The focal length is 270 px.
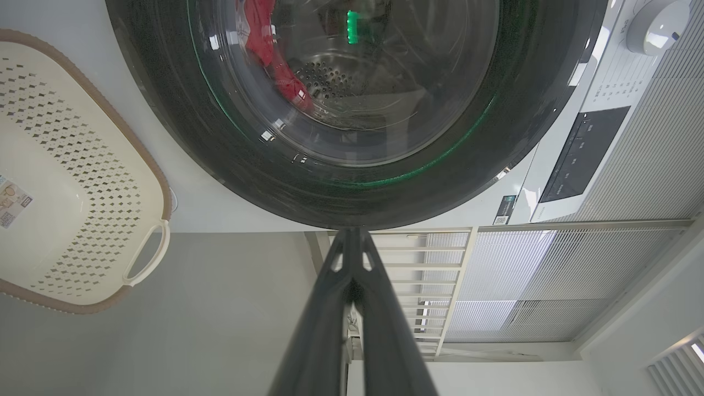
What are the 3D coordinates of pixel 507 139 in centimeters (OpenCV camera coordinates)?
(19.5, -9.3, 33.5)

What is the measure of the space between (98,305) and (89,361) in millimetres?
222

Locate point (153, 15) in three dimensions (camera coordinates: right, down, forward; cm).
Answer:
(-21.8, -21.8, 27.7)

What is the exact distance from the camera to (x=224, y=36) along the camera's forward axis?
0.33 metres

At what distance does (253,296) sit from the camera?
1064 mm

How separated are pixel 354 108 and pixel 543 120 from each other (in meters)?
0.25

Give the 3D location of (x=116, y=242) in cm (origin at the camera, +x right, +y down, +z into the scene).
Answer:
(-37.7, 4.6, 41.5)

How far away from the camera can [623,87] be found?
328mm

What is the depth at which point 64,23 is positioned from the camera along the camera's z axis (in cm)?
30.4

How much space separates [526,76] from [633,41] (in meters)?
0.13

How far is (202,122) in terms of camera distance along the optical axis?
0.34 meters

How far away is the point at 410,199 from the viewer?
0.40 m

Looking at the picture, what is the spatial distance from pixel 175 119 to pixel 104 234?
0.26 m

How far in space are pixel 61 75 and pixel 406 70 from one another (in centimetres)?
43.3

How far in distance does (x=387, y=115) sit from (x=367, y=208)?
14.2cm

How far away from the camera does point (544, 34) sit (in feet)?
0.88

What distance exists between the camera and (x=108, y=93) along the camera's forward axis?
1.173 ft

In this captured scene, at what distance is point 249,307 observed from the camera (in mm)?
1032
